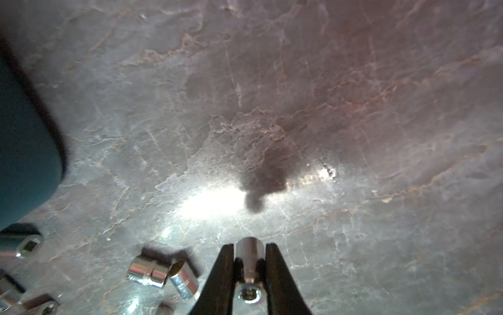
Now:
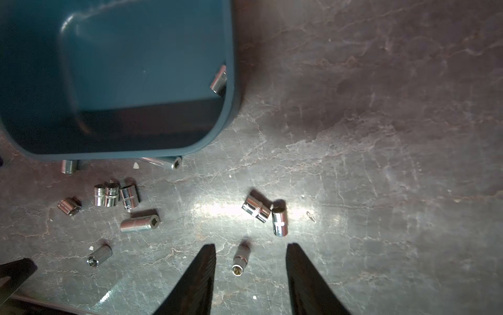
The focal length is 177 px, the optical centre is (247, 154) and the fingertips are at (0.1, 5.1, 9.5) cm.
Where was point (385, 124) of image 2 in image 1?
[269, 126]
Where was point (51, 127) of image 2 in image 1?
out of view
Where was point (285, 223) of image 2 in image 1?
[190, 279]
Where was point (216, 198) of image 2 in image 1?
[106, 266]
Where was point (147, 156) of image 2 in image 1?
out of view
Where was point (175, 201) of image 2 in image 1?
[63, 280]
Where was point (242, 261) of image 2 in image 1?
out of view
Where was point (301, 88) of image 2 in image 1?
[138, 103]
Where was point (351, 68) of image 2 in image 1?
[192, 55]
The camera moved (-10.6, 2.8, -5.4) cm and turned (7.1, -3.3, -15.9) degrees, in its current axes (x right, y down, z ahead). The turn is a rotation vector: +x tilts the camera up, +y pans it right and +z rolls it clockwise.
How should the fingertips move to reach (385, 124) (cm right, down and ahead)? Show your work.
In image 1: (269, 126)
Lens distortion: small
With the camera's turn undone = (269, 126) rotated by (-7.1, 3.3, 15.9) degrees = (283, 156)
Parallax in x = 283 − 385 = -102 px
Pixels from centre = 283 − 247 = 36 px
Depth = (focal length × move right − pixels from centre × move ahead) ÷ parallax = (177 × (-10.6) − 36 × (-5.4)) ÷ (-102) = (-1876.2 − (-194.4)) ÷ (-102) = -1681.8 ÷ (-102) = 16.5 cm
Right of the camera ≈ 12.9 cm
Down from the camera ≈ -2.6 cm
From the fingertips = (right, down, depth) − fingertips = (12.9, -2.6, 16.5) − (0.1, 5.1, 9.5) = (12.8, -7.7, 7.0) cm
Is that point where the fingertips would close? no
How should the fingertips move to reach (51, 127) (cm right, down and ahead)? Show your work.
In image 1: out of view, so can't triangulate
Depth ≈ 20.4 cm
Right of the camera ≈ -22.7 cm
Down from the camera ≈ -2.9 cm
From the fingertips = (right, down, depth) − fingertips = (-22.7, -2.9, 20.4) − (0.1, 5.1, 9.5) = (-22.8, -8.0, 10.9) cm
Is that point where the fingertips would close? no
